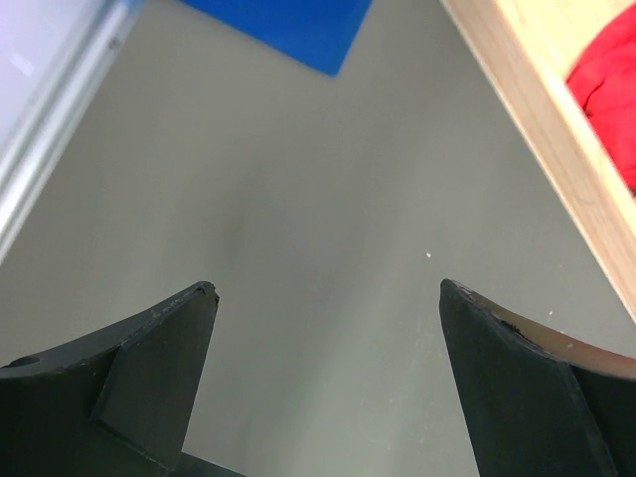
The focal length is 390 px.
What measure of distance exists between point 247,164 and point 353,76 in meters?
0.126

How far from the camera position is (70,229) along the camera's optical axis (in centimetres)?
30.8

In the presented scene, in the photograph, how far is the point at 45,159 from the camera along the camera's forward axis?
316 mm

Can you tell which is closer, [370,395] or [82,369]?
[82,369]

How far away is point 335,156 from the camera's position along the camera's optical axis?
343 mm

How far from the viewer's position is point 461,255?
13.81 inches

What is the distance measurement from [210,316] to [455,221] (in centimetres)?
26.9

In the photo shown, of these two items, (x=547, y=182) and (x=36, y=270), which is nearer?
(x=36, y=270)

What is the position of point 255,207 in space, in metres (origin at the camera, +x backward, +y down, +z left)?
(-0.329, -0.027, 0.057)

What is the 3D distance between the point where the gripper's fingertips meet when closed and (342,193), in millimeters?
201

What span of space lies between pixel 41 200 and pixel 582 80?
1.593ft

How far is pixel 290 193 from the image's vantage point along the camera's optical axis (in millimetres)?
334

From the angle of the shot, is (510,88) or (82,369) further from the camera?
(510,88)

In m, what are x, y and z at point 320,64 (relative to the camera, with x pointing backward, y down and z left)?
(-0.347, -0.157, 0.002)

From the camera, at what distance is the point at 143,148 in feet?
1.054

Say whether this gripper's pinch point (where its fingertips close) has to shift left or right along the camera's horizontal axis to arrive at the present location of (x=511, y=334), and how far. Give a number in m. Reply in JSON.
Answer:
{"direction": "right", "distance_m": 0.043}

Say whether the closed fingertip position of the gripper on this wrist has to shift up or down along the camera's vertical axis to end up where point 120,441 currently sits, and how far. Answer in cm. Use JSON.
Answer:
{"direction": "down", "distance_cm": 2.5}

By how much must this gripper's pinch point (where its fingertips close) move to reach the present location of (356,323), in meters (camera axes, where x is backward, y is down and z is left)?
(-0.183, 0.053, -0.027)

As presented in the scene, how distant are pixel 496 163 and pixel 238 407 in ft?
1.034

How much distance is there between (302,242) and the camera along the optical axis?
1.089ft

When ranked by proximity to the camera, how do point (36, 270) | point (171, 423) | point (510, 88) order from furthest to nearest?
1. point (510, 88)
2. point (36, 270)
3. point (171, 423)

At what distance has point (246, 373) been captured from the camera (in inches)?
12.48

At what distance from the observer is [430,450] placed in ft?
1.088

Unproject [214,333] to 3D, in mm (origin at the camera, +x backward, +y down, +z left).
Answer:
(-316, 77, 89)

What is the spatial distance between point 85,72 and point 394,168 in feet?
0.924

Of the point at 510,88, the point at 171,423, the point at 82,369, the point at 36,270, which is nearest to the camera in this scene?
the point at 82,369

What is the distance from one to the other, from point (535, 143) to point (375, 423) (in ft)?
0.965
